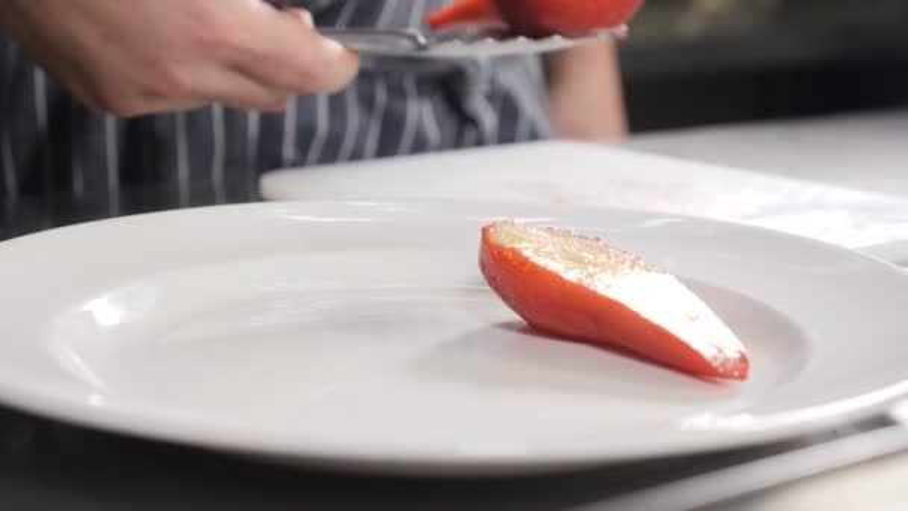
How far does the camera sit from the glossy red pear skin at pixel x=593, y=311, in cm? 52.8
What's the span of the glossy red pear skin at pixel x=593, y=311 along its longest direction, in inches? 3.5
